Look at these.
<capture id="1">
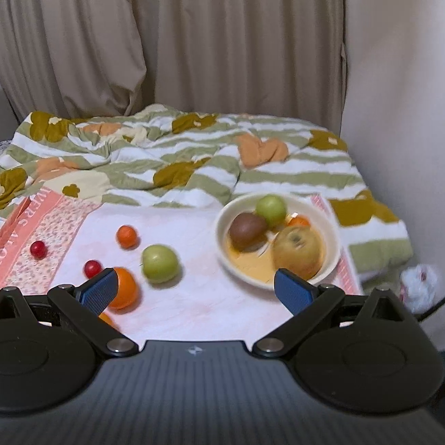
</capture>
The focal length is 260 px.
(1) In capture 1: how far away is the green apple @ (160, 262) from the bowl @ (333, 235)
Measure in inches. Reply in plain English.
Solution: Roughly 10.5 inches.
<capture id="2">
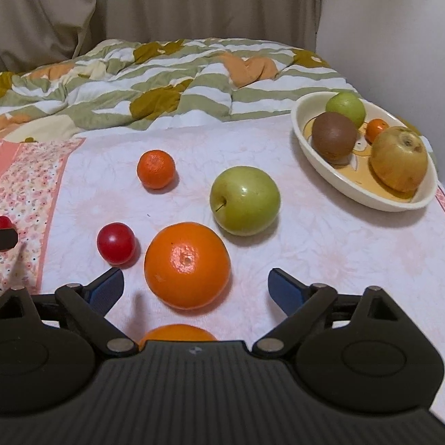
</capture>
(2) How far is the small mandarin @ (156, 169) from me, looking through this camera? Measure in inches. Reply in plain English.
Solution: 8.9 inches or so.
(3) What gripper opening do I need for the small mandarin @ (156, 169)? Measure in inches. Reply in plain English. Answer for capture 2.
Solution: Around 1.4 inches across.
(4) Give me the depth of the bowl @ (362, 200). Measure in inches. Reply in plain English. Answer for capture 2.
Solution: Approximately 7.9 inches.
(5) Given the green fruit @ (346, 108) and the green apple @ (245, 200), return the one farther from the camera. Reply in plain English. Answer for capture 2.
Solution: I think the green fruit.
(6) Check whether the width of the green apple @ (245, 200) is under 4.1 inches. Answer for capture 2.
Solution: yep
